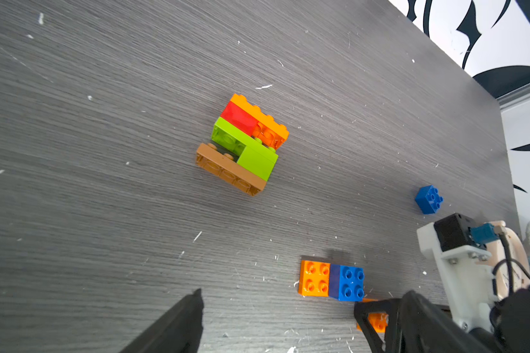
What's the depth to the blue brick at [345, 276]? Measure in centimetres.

22.0 centimetres, roughly.

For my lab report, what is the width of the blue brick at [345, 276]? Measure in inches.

roughly 1.4 inches

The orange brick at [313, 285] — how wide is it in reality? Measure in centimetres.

Close to 3.4 centimetres.

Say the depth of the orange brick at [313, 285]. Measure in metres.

I'd say 0.222 metres.

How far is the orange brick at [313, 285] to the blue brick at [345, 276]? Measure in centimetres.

roughly 3.4 centimetres

